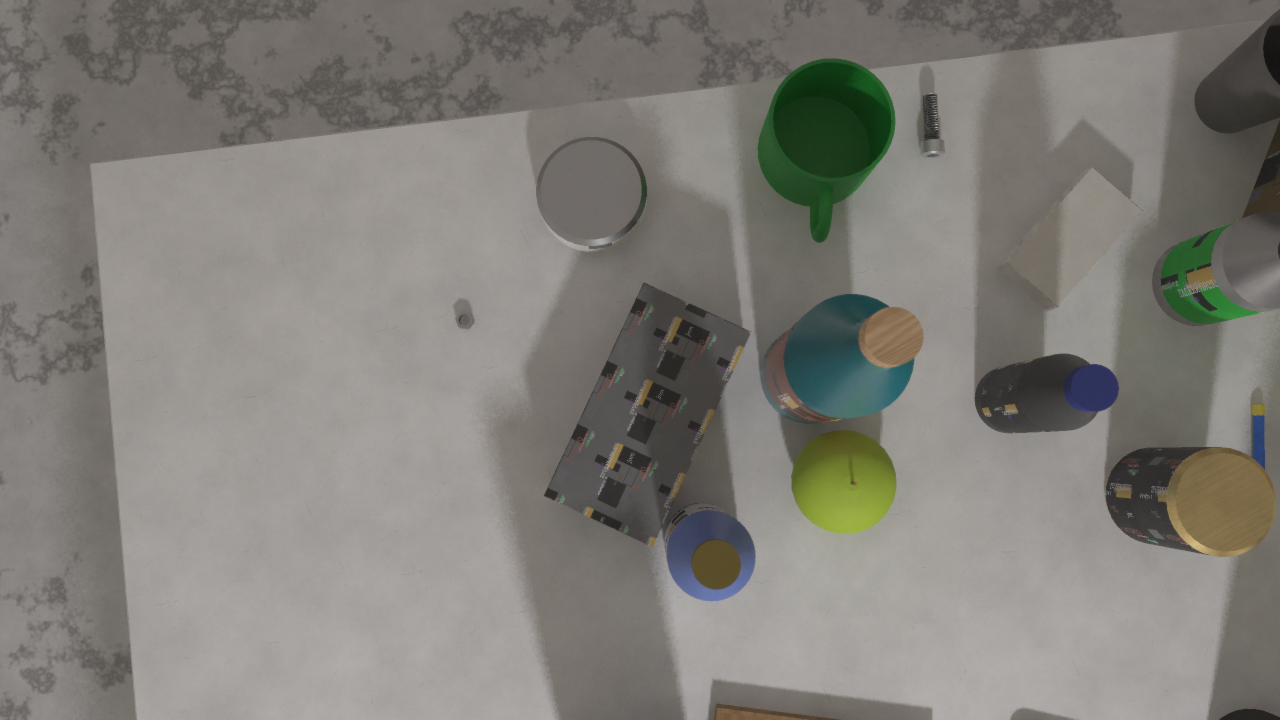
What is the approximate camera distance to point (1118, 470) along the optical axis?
0.84 m

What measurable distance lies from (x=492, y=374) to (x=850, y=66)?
356 mm

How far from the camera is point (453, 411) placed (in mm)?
866

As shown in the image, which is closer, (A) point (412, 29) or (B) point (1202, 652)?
(B) point (1202, 652)

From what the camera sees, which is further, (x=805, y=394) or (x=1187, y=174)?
(x=1187, y=174)

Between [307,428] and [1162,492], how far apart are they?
0.63 m

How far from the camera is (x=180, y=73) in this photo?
5.513 ft

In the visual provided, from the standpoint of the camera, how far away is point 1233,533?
2.447ft

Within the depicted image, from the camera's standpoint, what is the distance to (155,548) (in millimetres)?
859

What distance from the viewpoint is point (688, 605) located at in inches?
33.58

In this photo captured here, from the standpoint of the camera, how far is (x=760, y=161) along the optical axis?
0.87 m

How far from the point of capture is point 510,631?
852mm

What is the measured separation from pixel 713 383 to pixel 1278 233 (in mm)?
392

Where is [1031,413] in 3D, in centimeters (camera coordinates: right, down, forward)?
(26.5, 3.6, 74.9)

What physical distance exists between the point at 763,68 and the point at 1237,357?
96.2cm

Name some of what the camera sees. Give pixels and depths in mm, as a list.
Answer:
- mug (825, 136): 878 mm
- box (647, 414): 803 mm

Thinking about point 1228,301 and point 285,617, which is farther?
point 285,617

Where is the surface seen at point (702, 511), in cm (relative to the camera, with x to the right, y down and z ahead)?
(4.2, 10.2, 74.3)
